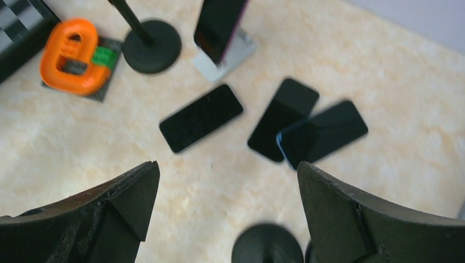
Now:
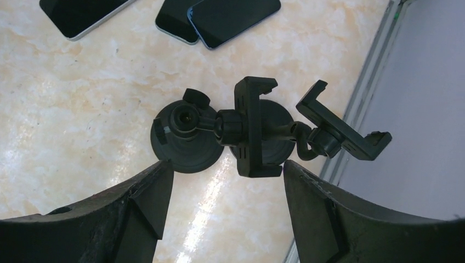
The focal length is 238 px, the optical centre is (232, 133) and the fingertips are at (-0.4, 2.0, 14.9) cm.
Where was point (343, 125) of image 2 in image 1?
out of view
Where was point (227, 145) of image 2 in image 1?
out of view
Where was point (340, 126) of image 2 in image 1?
out of view
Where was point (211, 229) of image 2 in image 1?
out of view
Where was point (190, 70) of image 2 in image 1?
[273, 188]
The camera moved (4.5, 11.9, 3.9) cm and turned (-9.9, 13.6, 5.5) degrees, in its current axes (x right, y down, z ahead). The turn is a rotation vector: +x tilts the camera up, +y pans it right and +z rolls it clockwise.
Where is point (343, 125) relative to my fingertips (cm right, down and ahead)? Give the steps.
Match in image 1: out of view, so can't triangulate
Depth ≈ 18.2 cm
Right of the camera = (x - centre x) · depth / focal length = (343 - 232) · 18.2 / 238 = 8.5 cm
Down from the camera = (y - centre y) · depth / focal length = (125 - 133) · 18.2 / 238 = -0.6 cm
From the fingertips = (right, down, depth) - fingertips = (8.5, -0.6, 18.2) - (-0.4, 2.0, 14.9) = (8.9, -2.6, 3.3) cm
Would closing now pinch that exact spot? no
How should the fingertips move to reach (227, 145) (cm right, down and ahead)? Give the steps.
Match in image 1: out of view, so can't triangulate
Depth ≈ 20.3 cm
Right of the camera = (x - centre x) · depth / focal length = (227 - 232) · 20.3 / 238 = -0.4 cm
Down from the camera = (y - centre y) · depth / focal length = (145 - 133) · 20.3 / 238 = 1.0 cm
From the fingertips = (right, down, depth) - fingertips = (-0.4, 1.0, 20.3) - (-0.4, 2.0, 14.9) = (0.0, -1.0, 5.4) cm
Would closing now pinch that exact spot? no
